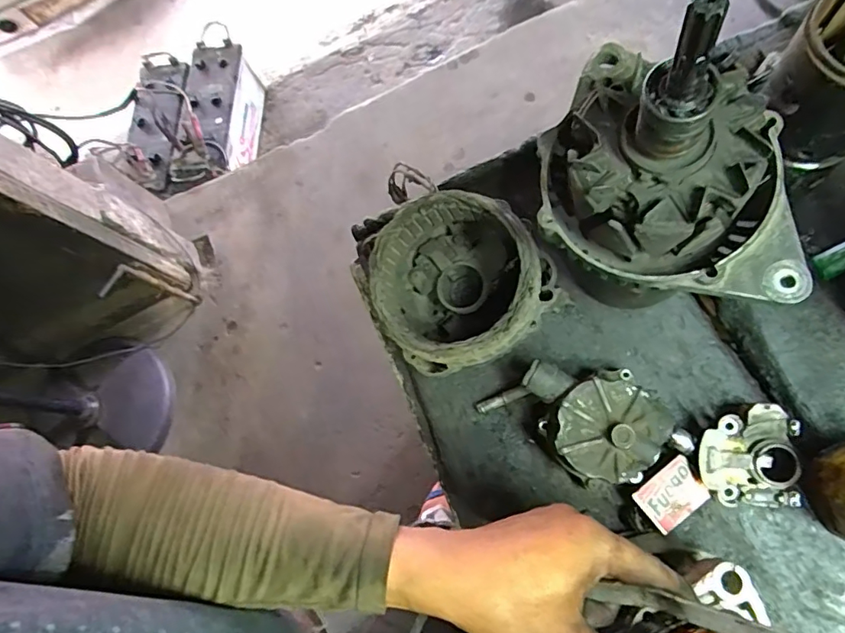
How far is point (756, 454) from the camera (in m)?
0.384
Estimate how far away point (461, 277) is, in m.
0.365
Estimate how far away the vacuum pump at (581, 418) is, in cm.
42.5
